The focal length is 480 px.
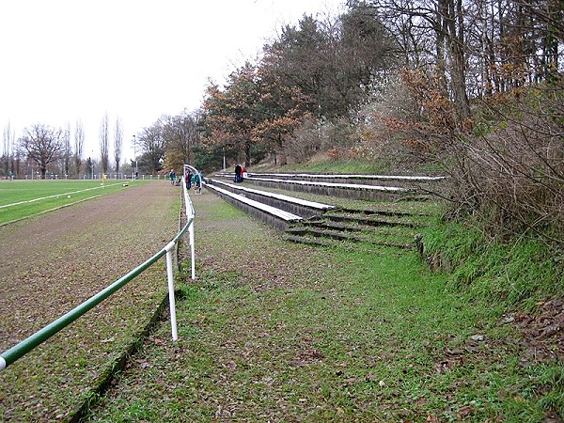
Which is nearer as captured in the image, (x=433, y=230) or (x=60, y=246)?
(x=433, y=230)

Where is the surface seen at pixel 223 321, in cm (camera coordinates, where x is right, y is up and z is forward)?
(-65, -121, 527)

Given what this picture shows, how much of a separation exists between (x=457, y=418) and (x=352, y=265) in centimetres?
434

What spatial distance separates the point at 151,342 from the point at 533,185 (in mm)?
4339

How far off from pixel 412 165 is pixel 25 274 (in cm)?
773

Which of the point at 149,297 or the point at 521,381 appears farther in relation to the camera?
the point at 149,297

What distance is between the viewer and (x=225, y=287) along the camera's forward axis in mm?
6676

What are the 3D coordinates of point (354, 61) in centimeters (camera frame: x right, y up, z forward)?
(384, 790, 2520)

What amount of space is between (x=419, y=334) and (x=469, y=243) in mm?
1988

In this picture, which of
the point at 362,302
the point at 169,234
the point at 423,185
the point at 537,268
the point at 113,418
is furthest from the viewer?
the point at 169,234

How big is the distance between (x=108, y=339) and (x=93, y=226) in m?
10.5

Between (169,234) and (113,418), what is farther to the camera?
(169,234)

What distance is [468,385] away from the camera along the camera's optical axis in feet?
11.5

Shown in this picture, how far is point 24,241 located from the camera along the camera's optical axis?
11.5m

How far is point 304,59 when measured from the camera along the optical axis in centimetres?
3070

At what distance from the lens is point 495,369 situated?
3658 millimetres

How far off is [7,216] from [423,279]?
15.9m

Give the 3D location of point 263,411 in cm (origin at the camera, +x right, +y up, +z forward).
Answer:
(-13, -139, 332)

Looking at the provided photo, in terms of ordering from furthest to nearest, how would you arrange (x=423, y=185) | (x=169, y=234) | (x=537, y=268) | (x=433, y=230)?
(x=169, y=234) > (x=423, y=185) > (x=433, y=230) > (x=537, y=268)

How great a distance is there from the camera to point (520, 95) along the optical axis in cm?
671

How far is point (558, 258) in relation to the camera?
4.58 m

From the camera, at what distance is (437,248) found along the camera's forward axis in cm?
652

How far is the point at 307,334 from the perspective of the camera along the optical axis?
4.79 m
